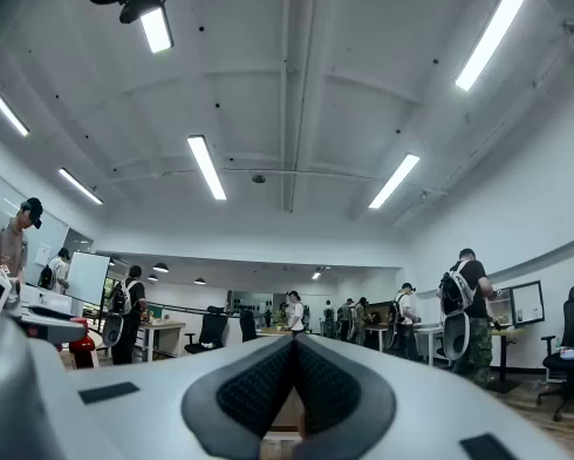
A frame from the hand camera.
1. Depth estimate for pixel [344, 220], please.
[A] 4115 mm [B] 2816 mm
A
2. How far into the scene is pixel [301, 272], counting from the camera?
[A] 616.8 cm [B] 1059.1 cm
A
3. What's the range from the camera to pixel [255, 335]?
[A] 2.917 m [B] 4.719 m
A
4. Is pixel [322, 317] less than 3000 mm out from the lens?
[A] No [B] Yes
A
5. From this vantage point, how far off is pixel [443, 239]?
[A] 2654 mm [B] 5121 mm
A
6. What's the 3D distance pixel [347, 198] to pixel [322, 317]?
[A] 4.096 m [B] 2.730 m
A
